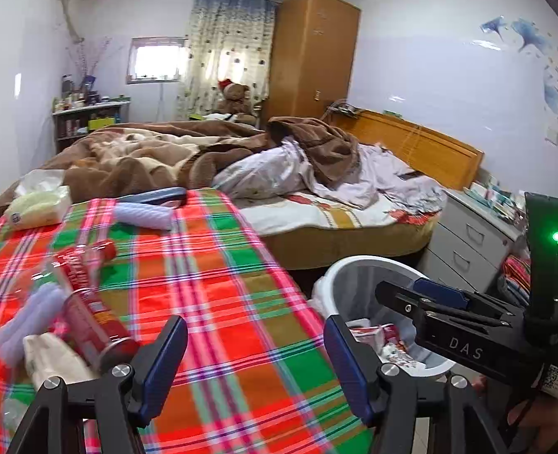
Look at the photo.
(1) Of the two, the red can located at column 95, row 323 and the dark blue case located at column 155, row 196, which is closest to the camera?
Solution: the red can
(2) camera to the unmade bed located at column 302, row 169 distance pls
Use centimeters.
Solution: 97.9 cm
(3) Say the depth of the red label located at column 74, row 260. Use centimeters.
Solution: 21.8 cm
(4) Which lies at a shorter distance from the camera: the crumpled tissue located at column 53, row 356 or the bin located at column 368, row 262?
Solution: the crumpled tissue
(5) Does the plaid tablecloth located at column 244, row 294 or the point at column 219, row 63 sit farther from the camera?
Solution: the point at column 219, row 63
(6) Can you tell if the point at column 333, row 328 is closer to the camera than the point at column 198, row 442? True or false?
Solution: true
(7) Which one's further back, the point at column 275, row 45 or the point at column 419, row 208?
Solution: the point at column 275, row 45
